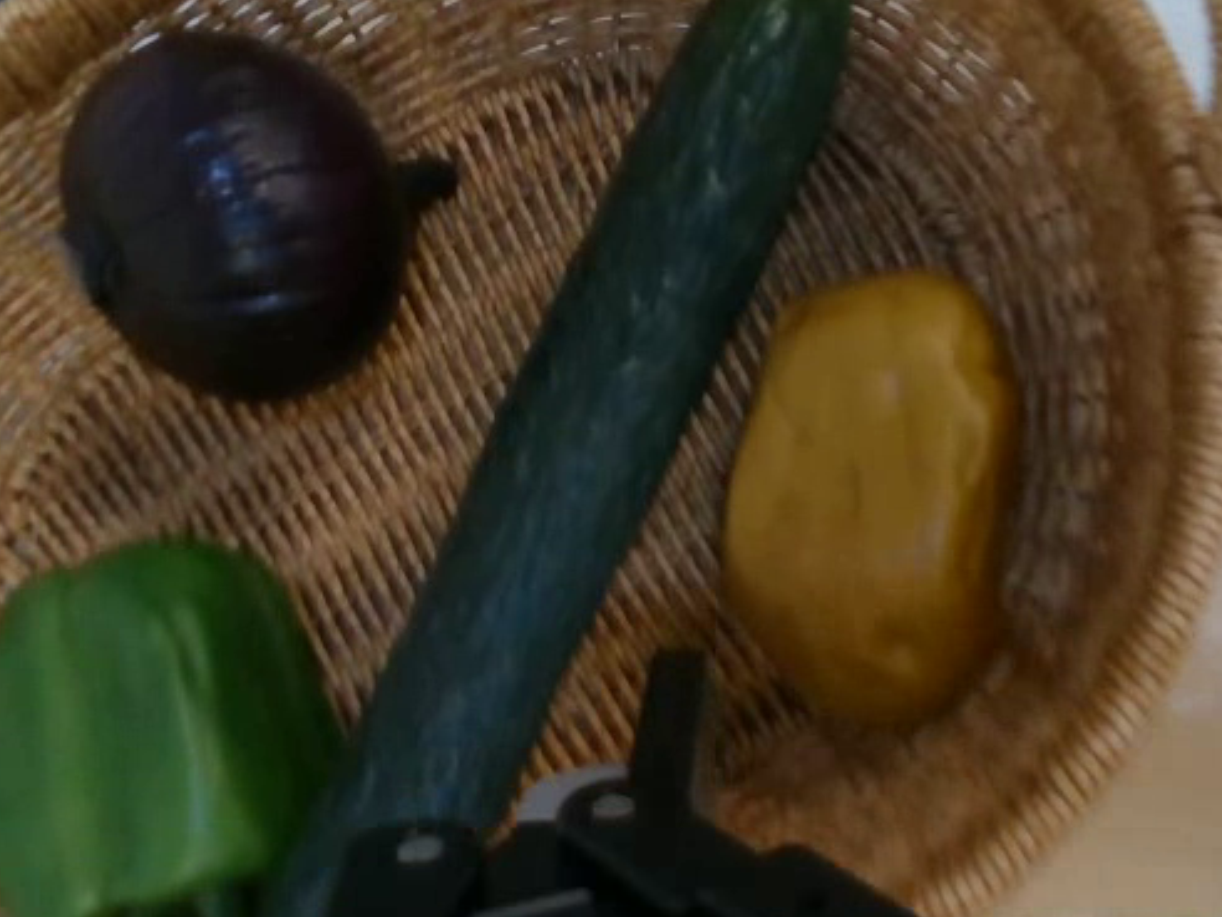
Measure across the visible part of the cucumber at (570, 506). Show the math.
Physical size ~ 3.7 cm
Opposite edges: (479, 462), (635, 538)
Size in the image = sqrt((635 - 479)**2 + (538 - 462)**2) = 174 px
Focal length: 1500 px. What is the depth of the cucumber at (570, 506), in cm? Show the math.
Distance = focal length * physical size / size in the image = 1500 * 3.7 / 174 = 31.9 cm
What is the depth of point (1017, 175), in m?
0.340
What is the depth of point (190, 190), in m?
0.305
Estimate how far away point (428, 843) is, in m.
0.123
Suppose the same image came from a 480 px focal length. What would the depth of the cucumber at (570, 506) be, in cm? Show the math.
Distance = focal length * physical size / size in the image = 480 * 3.7 / 174 = 10.2 cm
